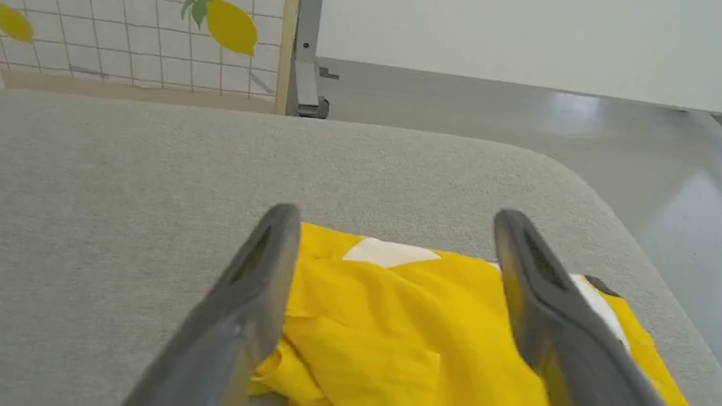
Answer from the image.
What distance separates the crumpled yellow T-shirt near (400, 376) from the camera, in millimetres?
200

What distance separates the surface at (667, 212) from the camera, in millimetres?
1007

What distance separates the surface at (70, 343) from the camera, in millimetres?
221

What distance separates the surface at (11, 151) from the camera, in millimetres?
300

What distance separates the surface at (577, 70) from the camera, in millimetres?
1111

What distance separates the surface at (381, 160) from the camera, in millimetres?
376

